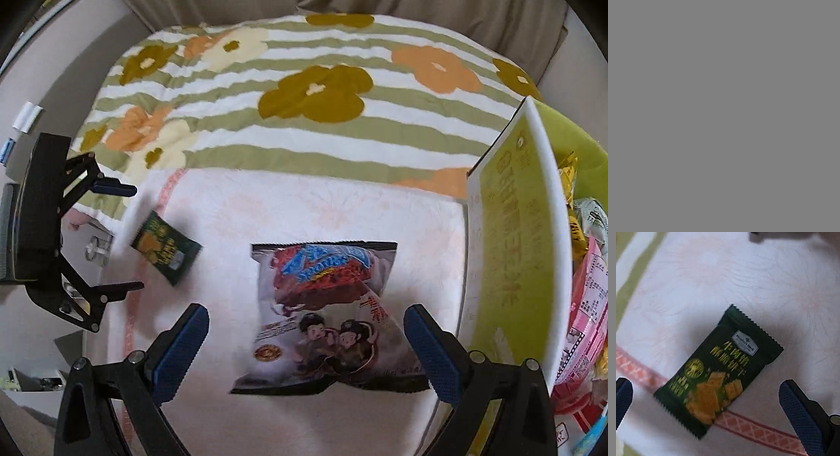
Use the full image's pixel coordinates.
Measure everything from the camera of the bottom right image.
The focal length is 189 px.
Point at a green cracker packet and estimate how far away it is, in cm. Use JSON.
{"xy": [719, 371], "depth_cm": 14.0}
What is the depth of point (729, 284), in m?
0.153
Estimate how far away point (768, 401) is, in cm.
13.7
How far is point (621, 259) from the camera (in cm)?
37.8
